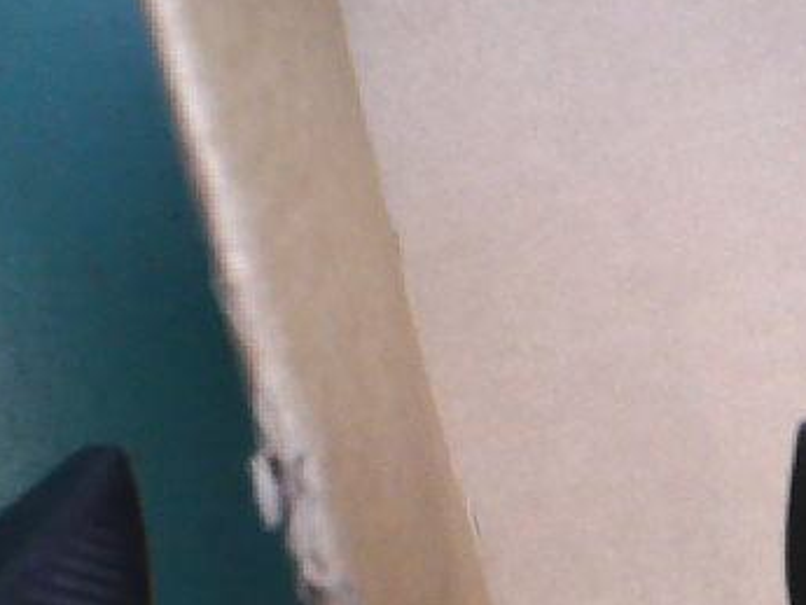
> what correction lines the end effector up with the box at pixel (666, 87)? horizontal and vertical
right by 3.4 centimetres and up by 2.5 centimetres
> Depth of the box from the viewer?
18.9 centimetres
